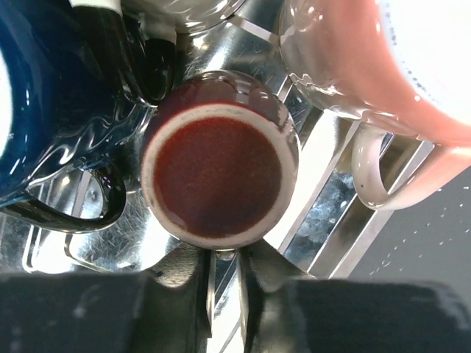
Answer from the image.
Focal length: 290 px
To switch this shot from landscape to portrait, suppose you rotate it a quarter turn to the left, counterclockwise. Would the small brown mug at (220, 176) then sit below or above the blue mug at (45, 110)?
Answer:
above
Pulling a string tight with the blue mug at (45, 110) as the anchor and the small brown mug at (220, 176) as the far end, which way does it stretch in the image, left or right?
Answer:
right
